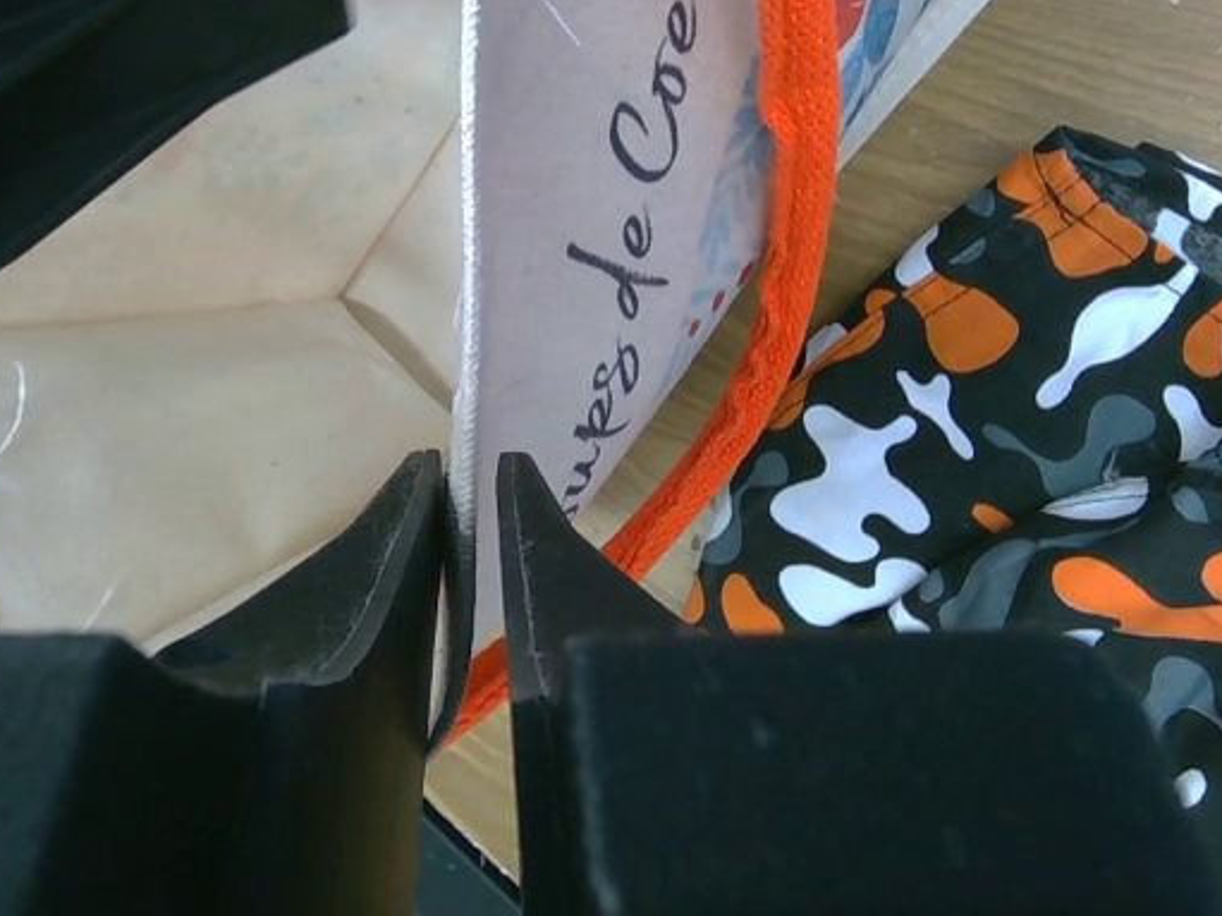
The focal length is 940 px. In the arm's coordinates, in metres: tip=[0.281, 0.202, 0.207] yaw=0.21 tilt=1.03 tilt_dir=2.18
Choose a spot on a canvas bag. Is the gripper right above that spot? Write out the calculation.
Canvas bag: at (108, 436)
Going straight down, the gripper lands at: (784, 423)
Error right in the picture ≈ -0.151 m
Error up in the picture ≈ 0.000 m
Picture right, in the arm's axes = (cos(yaw), sin(yaw)) = (cos(0.21), sin(0.21)) = (0.978, 0.208)
Picture up, in the arm's axes = (-sin(yaw), cos(yaw)) = (-0.208, 0.978)
Move = error right × picture right + error up × picture up = -0.151 × (0.978, 0.208) + 0.000 × (-0.208, 0.978) = (-0.148, -0.031) m
Target = tip + move = (0.281, 0.202) + (-0.148, -0.031) = (0.133, 0.171) m
Distance to move = √((-0.148)² + (-0.031)²) = 0.151 m
Lined up (within 0.02 m)? 0.151 ≥ 0.02, so no
